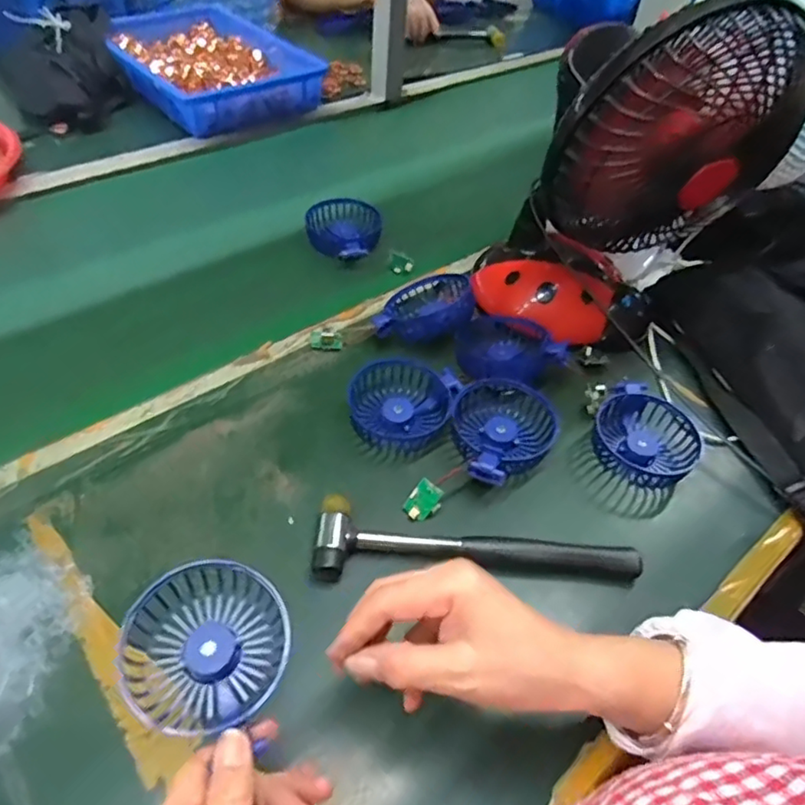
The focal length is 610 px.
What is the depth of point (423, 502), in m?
0.482
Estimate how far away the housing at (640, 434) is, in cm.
53.9
